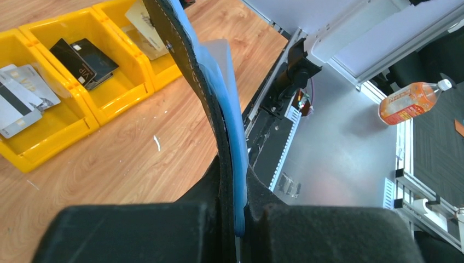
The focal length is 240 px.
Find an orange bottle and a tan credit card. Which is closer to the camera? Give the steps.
Orange bottle: at (411, 101), depth ~ 73.2 cm
Tan credit card: at (137, 16), depth ~ 42.7 cm
Comparison: 42.7 < 73.2
Closer: tan credit card
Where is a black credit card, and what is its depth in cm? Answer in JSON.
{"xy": [63, 52], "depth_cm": 41.0}
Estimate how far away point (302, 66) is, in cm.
53.9
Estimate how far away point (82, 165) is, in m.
0.388
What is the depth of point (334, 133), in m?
0.695
